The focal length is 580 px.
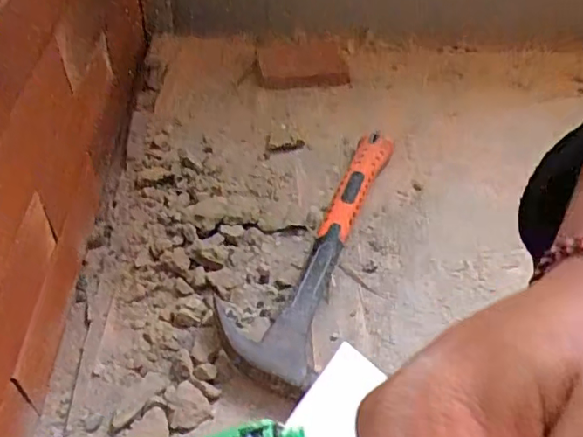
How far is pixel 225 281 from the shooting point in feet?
1.635

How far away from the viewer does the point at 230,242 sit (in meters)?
0.527

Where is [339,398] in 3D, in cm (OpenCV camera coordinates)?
(3.4, 12.7, 41.2)

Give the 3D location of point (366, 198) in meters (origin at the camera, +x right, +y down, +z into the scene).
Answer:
(0.073, -0.019, 0.566)

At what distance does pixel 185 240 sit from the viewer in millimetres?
516

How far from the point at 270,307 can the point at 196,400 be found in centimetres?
10.7

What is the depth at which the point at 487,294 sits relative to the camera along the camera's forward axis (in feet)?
1.719

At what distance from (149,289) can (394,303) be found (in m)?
0.214

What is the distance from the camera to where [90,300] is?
49.8 centimetres

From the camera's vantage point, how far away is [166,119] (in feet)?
2.088

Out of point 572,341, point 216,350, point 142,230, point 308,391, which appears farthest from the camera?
point 142,230

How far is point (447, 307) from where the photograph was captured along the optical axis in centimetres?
51.3

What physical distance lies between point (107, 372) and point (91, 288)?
9.1cm

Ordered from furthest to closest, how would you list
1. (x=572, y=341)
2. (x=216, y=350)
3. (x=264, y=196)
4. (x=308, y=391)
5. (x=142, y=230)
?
(x=264, y=196) → (x=142, y=230) → (x=216, y=350) → (x=308, y=391) → (x=572, y=341)

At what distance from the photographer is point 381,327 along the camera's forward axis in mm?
492

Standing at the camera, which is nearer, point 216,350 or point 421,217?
point 216,350

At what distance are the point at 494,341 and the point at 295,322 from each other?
339 mm

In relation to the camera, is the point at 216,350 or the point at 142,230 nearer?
the point at 216,350

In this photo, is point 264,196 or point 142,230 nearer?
point 142,230

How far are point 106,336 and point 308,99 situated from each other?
369 mm

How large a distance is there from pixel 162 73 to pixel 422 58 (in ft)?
1.159

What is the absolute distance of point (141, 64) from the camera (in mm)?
686

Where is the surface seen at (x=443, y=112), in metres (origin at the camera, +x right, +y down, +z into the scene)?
(0.193, -0.134, 0.734)
